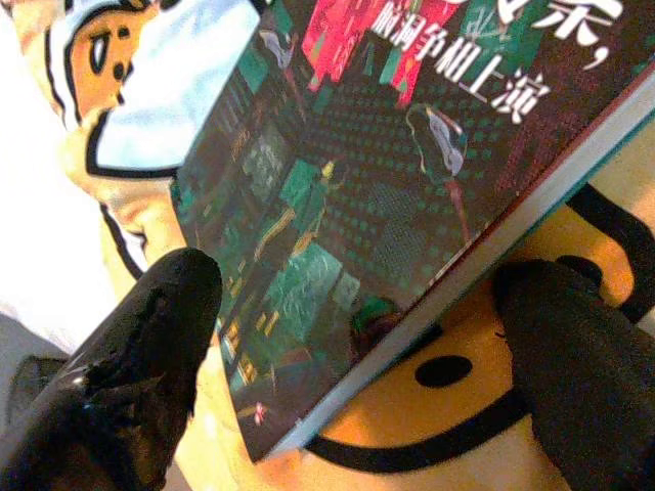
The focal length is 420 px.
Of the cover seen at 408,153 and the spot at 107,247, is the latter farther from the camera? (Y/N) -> Y.
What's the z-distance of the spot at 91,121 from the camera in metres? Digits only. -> 0.215
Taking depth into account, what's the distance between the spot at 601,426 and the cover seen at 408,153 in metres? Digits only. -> 0.063
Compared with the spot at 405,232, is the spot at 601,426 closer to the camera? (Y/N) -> Y.
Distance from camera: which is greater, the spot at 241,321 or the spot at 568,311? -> spot at 241,321
